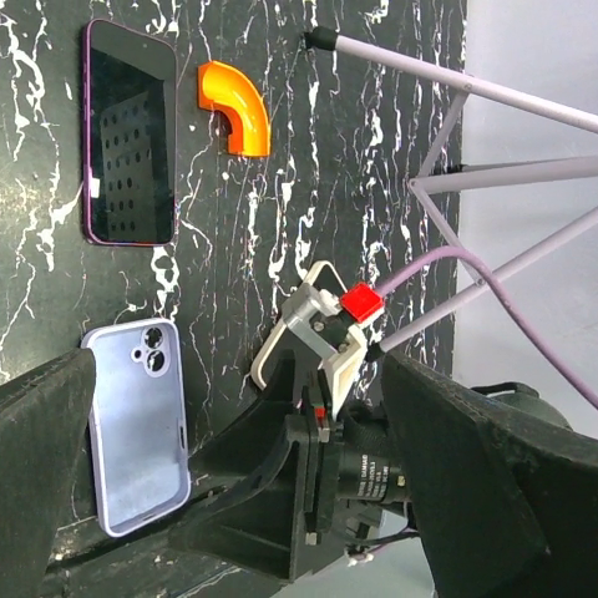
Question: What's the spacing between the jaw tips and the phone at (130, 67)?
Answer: roughly 27.0 cm

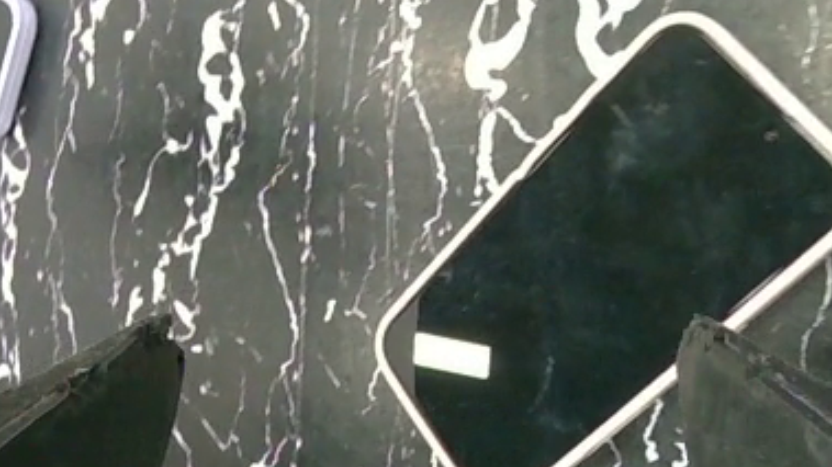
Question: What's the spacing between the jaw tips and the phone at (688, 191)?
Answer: roughly 10.9 cm

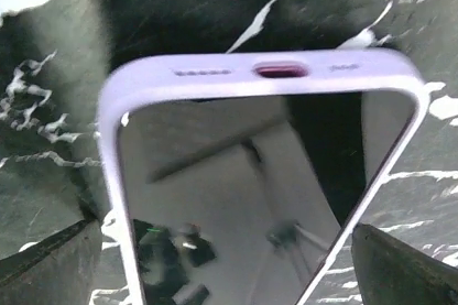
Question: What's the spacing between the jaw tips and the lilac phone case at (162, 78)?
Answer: roughly 7.4 cm

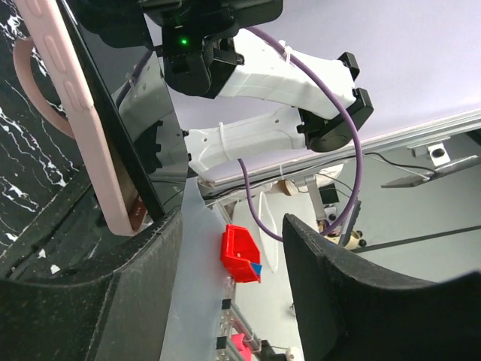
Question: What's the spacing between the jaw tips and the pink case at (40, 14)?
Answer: roughly 10.9 cm

